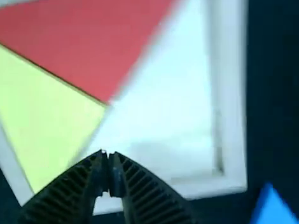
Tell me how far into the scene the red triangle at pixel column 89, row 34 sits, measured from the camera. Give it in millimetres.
124mm.
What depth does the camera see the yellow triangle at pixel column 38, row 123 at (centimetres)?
13.6cm.
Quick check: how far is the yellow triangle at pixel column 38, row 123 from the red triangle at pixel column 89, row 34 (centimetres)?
4.9cm.
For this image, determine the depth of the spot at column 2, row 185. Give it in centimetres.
15.1cm.
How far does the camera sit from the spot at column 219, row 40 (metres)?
0.132m.
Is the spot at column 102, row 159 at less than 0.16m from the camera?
Yes.
